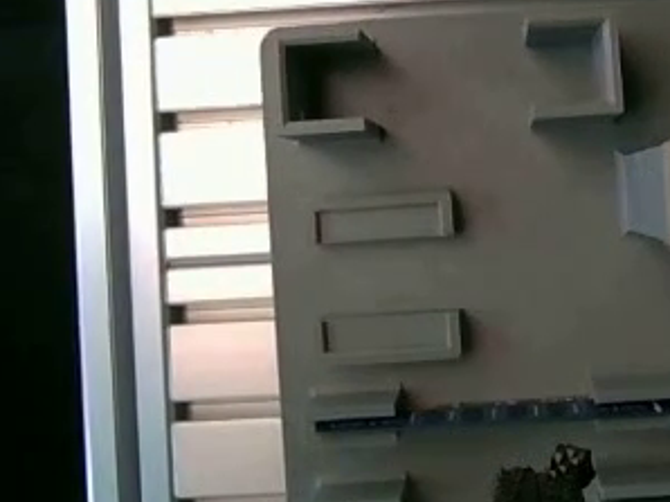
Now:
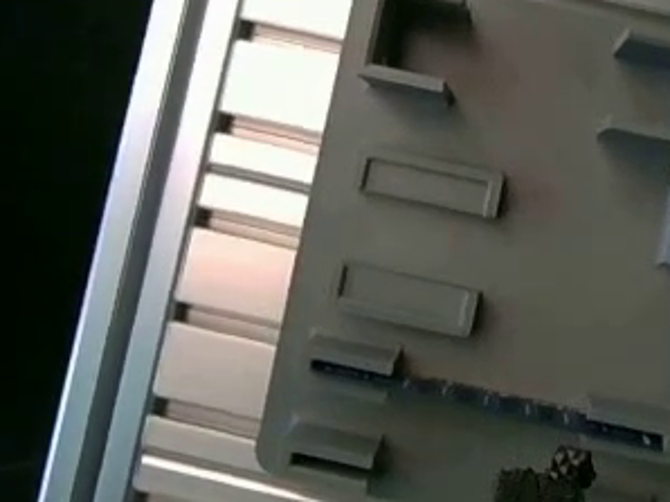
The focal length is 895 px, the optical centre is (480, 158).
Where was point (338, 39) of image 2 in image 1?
[258, 105]
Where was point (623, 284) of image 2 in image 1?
[597, 263]
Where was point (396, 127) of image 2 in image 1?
[336, 174]
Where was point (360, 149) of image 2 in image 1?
[307, 206]
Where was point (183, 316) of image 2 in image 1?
[185, 414]
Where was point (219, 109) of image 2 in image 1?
[162, 205]
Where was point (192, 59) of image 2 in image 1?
[123, 164]
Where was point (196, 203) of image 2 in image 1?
[166, 302]
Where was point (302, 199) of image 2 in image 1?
[266, 269]
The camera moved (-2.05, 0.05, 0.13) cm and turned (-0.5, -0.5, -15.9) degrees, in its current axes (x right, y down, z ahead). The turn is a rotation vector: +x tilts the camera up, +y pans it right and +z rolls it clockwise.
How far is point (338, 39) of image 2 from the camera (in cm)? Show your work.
Match in image 1: (258, 105)
Lens distortion: small
Without the rotation = (258, 105) rotated by (0.5, 0.5, 15.9) degrees = (290, 40)
Disparity in x = 290 − 338 = -48 px
Pixels from centre = 290 − 480 = -190 px
Depth = (focal length × move right − pixels from centre × move ahead) ÷ disparity = (895 × (-2.05) − (-190) × 0.13) ÷ (-48) = (-1834.75 − (-24.7)) ÷ (-48) = -1810.05 ÷ (-48) = 37.7 cm
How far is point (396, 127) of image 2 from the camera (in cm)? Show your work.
Match in image 1: (336, 174)
Lens distortion: small
Without the rotation = (336, 174) rotated by (0.5, 0.5, 15.9) degrees = (346, 127)
Disparity in x = 346 − 396 = -50 px
Pixels from centre = 346 − 480 = -134 px
Depth = (focal length × move right − pixels from centre × move ahead) ÷ disparity = (895 × (-2.05) − (-134) × 0.13) ÷ (-50) = (-1834.75 − (-17.42)) ÷ (-50) = -1817.33 ÷ (-50) = 36.3 cm
